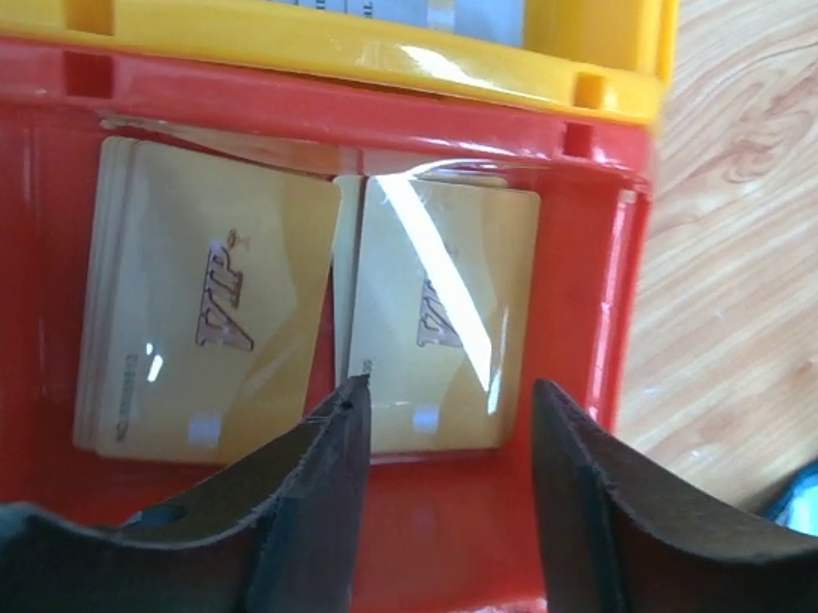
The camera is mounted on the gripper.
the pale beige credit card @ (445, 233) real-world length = 8.7 centimetres
